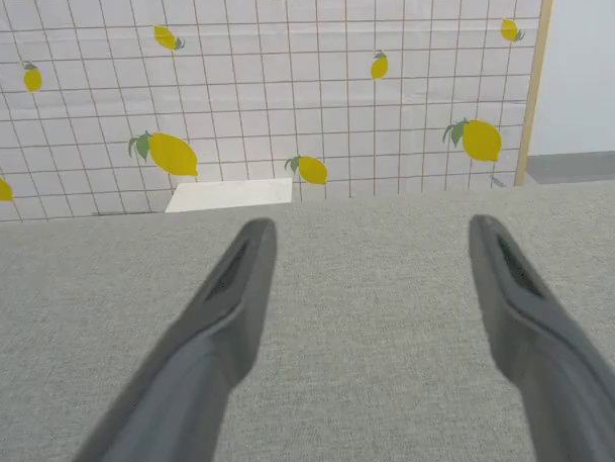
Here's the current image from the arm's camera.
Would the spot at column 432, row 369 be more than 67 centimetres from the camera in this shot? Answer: No
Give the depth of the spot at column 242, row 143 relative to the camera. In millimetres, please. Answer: Around 929 millimetres
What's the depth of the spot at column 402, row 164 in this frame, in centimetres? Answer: Around 95.8 centimetres
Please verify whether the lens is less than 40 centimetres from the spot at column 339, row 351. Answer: Yes
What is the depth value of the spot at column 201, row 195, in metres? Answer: Around 0.937 metres
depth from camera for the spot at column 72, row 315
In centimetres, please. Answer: Around 33.7 centimetres
